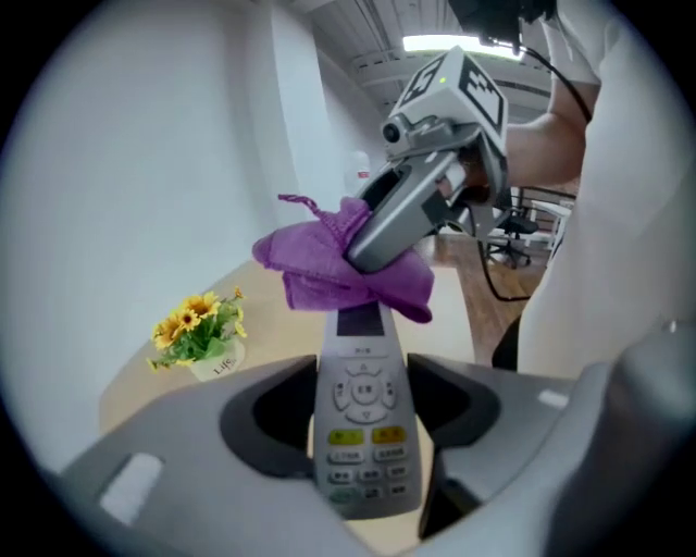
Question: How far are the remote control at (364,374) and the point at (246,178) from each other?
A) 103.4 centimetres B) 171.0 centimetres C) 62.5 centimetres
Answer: A

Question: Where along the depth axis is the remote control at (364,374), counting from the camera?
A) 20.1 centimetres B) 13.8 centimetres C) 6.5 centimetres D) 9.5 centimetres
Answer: D

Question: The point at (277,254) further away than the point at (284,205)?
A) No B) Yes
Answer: A

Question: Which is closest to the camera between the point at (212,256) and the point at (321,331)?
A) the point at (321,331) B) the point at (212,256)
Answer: A

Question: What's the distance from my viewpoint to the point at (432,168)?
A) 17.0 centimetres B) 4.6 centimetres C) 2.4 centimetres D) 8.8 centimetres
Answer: D

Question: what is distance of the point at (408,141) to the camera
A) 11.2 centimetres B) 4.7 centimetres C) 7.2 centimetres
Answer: A

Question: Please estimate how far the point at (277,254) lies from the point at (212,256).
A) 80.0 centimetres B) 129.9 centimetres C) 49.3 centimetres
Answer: A

